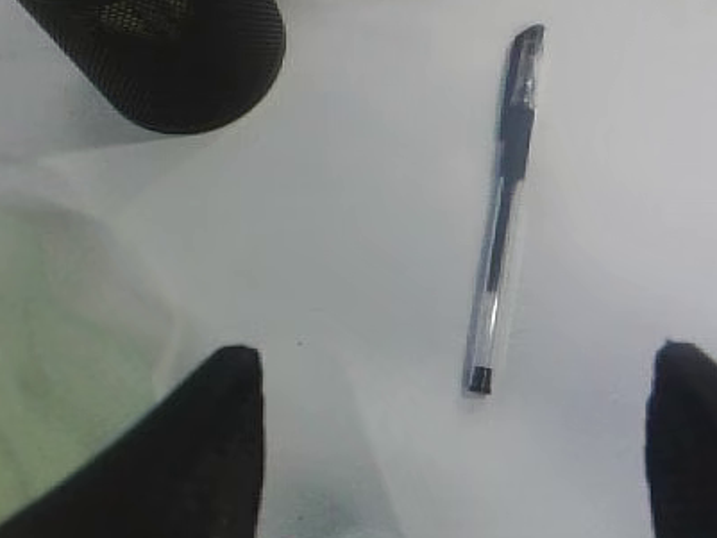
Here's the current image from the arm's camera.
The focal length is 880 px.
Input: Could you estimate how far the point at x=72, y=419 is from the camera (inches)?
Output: Approximately 12.8 inches
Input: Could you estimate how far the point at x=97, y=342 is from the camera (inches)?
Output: Approximately 11.3 inches
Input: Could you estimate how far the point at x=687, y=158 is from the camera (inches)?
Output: Approximately 13.3 inches
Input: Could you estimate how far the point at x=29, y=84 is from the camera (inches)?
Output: Approximately 15.0 inches
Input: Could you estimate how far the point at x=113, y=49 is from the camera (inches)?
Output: Approximately 11.9 inches
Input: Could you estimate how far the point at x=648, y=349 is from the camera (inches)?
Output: Approximately 12.6 inches
